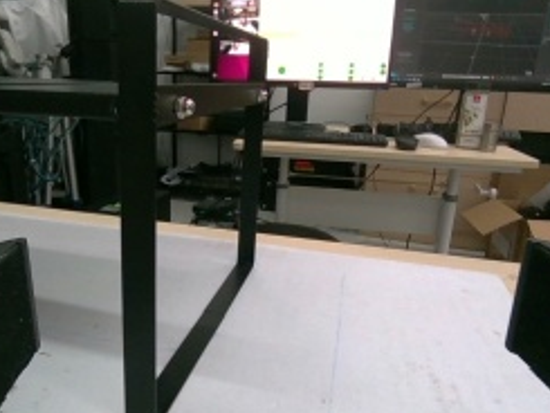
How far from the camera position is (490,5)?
5.104ft

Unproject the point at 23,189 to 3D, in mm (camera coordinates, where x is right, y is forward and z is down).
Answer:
(-1129, 2089, -77)

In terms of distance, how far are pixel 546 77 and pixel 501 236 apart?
30.49 inches

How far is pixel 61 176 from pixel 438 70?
1.78m

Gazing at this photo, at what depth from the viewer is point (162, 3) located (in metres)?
0.18

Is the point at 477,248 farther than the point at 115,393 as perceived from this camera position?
Yes

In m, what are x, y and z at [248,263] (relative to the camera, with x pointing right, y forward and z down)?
(-0.023, 0.405, 0.048)

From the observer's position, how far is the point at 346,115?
2929mm

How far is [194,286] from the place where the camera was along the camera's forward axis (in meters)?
0.36

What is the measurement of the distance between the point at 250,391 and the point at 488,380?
0.432 feet

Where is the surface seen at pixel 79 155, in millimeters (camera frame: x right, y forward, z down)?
(-1017, 2457, -263)

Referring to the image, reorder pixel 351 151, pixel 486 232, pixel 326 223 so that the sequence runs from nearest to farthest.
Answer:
pixel 351 151 → pixel 326 223 → pixel 486 232

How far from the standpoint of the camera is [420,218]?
5.959 feet

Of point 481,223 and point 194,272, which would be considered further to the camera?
point 481,223

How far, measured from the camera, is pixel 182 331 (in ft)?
0.98

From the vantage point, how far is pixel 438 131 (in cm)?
153.9

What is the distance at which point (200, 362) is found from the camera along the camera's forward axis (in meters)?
0.27

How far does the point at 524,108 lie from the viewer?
2.31 meters

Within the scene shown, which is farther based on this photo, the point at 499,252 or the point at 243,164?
the point at 499,252

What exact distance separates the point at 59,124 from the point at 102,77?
0.32 m

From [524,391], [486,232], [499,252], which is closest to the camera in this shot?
[524,391]

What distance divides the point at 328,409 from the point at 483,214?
2.05 m
